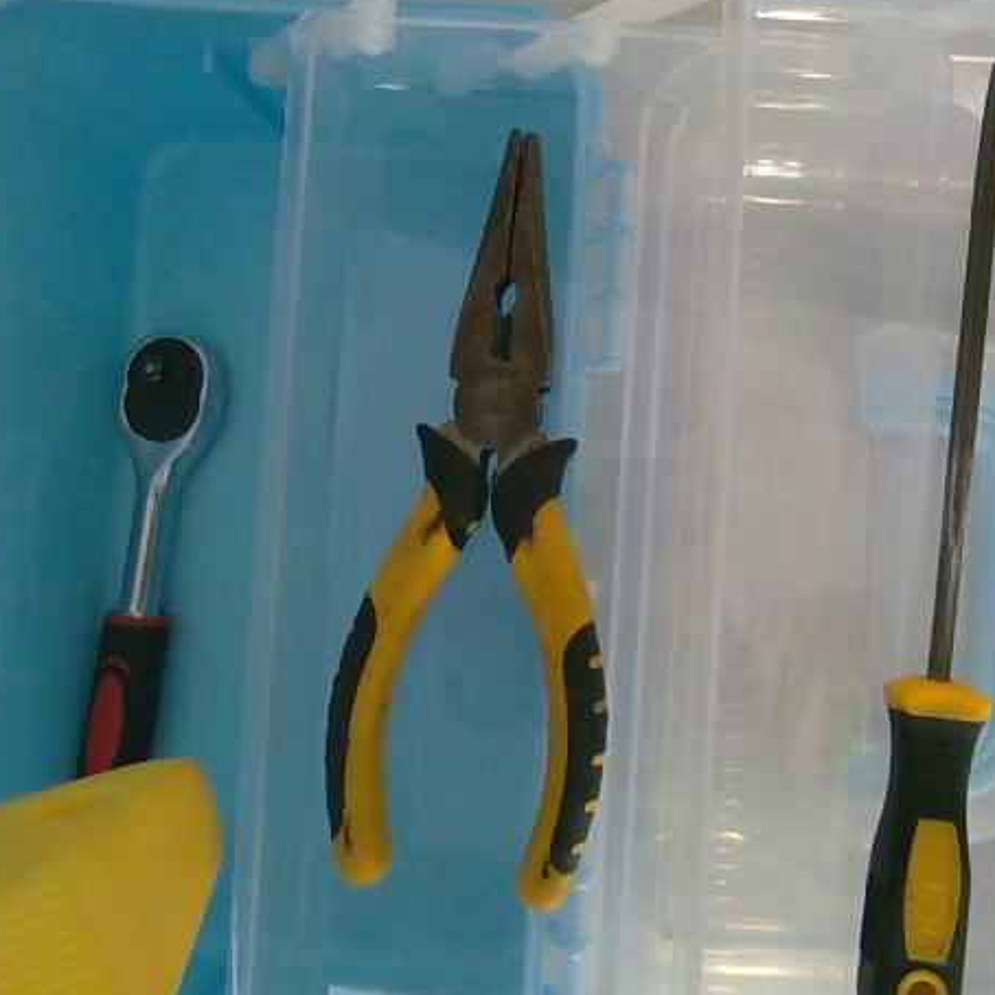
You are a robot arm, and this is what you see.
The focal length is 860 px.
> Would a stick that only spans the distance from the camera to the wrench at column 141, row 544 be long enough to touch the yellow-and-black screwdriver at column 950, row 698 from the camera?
yes
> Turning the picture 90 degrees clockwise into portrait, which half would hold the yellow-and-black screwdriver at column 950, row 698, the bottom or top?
bottom
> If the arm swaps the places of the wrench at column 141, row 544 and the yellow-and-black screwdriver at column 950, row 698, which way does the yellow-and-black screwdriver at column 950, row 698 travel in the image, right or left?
left
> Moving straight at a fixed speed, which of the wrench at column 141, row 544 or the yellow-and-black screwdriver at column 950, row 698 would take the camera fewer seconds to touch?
the yellow-and-black screwdriver
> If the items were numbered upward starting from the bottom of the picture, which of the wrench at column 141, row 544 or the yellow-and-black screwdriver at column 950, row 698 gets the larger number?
the wrench
